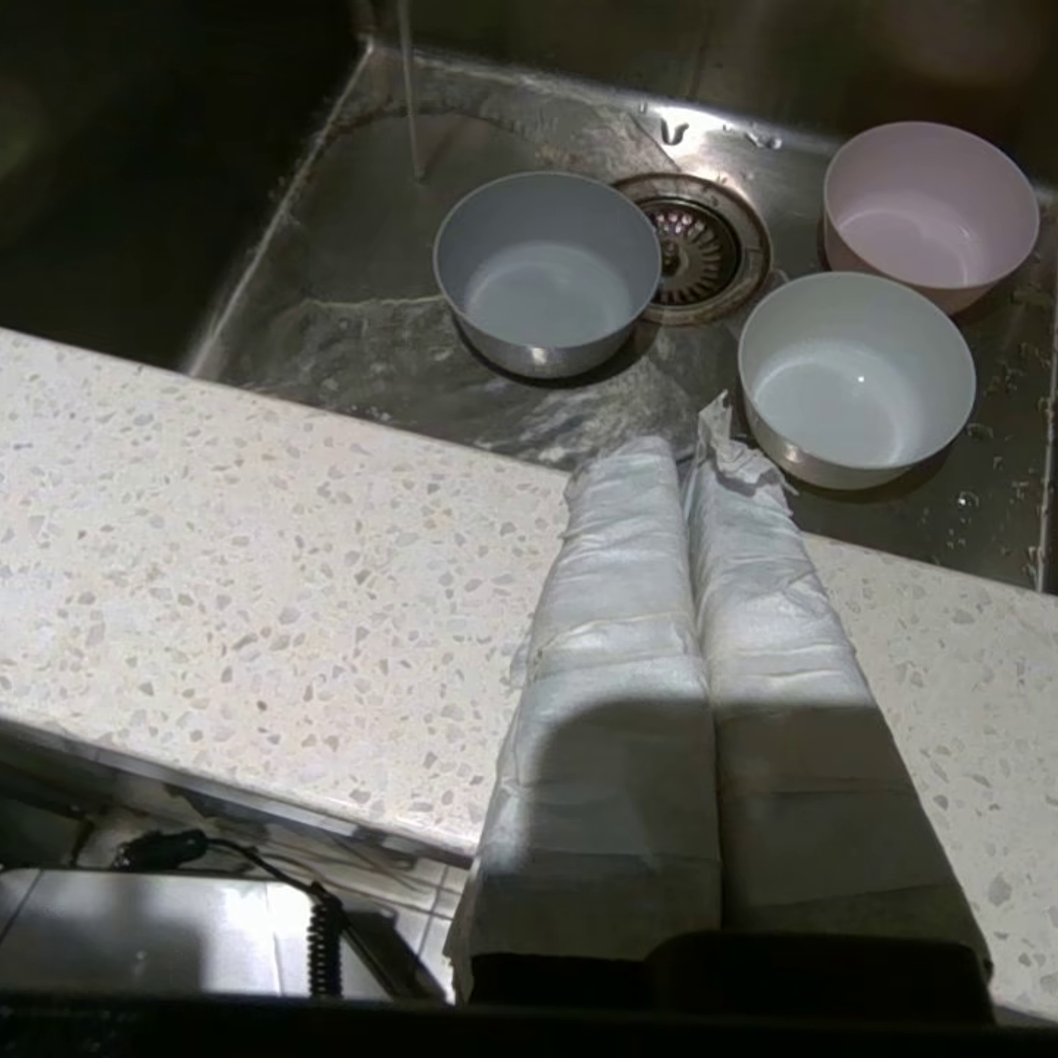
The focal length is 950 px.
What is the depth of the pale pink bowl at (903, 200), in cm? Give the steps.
True size ≈ 12.6 cm
Edge pixels: (826, 171), (1032, 250)
Size in the image = √((1032 - 826)² + (250 - 171)²) = 221 px
Distance from the camera = focal length · true size / size in the image = 950 · 12.6 / 221 = 54.2 cm
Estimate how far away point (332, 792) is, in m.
0.202
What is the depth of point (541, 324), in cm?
52.8
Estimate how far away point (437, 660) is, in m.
0.217
